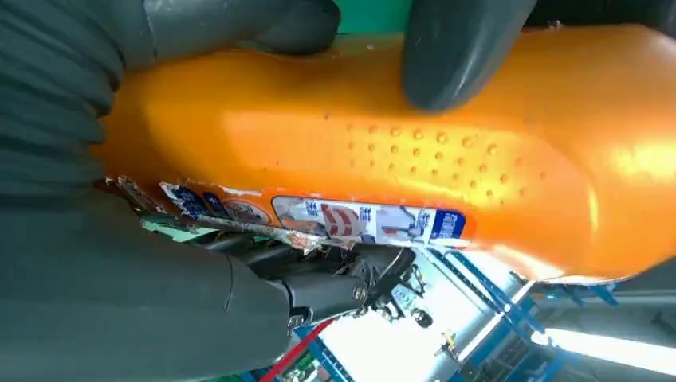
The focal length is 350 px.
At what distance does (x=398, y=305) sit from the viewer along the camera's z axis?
402.9 cm

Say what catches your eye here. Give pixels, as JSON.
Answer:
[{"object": "bottle", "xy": [399, 143]}]
